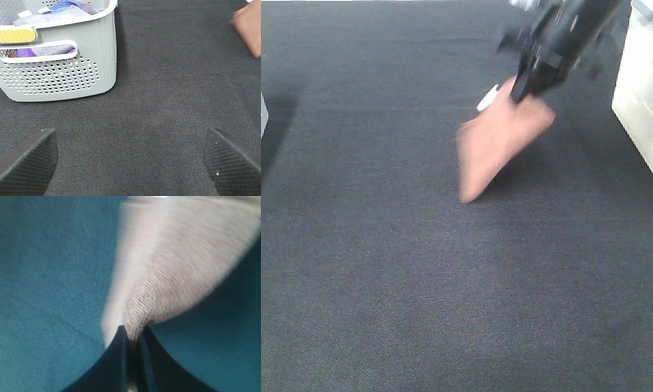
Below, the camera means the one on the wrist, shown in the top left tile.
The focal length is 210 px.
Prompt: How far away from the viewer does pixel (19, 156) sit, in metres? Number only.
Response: 0.085

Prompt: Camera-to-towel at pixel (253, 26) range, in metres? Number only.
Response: 0.478

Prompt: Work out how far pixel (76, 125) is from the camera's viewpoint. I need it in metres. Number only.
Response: 0.393

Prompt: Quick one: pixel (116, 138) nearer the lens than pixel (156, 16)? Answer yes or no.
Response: Yes

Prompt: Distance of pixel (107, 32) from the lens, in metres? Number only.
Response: 0.320

